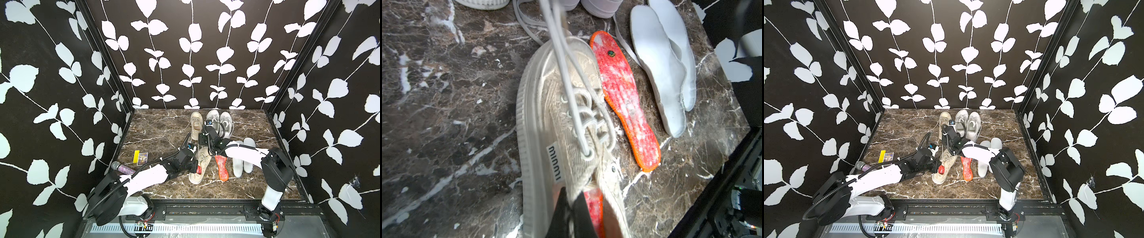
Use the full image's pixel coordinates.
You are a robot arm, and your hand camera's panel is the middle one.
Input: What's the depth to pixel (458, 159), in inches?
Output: The camera is 5.4in from pixel (458, 159).
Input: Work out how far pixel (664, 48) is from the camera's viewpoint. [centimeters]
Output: It's 27.9cm away.
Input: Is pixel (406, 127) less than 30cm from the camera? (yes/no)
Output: Yes.
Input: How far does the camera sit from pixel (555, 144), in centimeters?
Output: Maybe 9.3cm.
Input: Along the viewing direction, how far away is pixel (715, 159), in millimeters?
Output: Pixel (715, 159) sits about 316mm away.
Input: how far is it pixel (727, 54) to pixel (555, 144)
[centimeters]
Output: Approximately 66.6cm.
